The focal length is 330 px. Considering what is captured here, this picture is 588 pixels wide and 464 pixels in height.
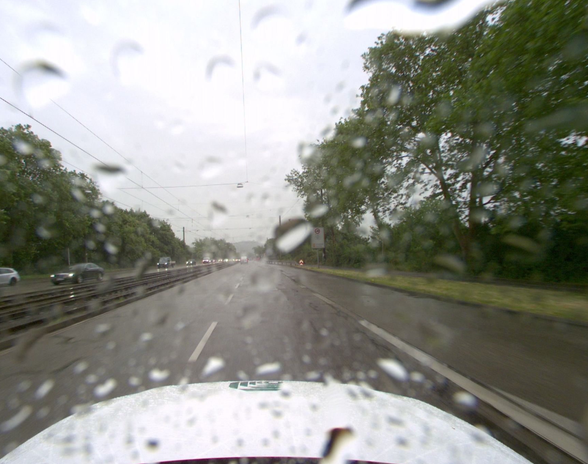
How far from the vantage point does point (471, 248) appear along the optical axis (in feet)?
78.0

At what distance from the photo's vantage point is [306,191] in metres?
44.9

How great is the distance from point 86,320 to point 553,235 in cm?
2112

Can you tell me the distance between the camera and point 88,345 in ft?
17.5

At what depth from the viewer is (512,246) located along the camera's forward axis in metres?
20.6

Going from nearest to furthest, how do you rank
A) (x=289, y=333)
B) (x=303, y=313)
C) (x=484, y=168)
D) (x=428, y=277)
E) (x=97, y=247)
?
(x=289, y=333)
(x=303, y=313)
(x=428, y=277)
(x=484, y=168)
(x=97, y=247)

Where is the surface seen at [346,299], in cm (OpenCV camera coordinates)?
(176, 239, 1191)

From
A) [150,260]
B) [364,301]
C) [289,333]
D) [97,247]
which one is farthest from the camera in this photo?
[150,260]

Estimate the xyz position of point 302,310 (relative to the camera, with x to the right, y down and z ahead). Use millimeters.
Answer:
(193, 2230, 9439)

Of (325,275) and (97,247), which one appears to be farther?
(97,247)

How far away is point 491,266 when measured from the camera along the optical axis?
21.5m

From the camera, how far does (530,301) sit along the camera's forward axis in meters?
10.9

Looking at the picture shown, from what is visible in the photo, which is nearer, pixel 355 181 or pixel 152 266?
pixel 355 181

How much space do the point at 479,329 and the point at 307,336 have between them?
3.64m

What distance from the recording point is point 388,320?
809 cm

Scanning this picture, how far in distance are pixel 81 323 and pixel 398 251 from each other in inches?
1168

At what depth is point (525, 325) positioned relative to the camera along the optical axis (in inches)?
309

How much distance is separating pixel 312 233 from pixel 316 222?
484 centimetres

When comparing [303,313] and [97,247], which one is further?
[97,247]

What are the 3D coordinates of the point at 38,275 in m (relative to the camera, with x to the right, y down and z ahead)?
(-32.66, 5.38, 38.20)

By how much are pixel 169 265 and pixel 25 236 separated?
29562 mm

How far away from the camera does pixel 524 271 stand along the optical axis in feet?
63.6

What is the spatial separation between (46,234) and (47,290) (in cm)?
2659
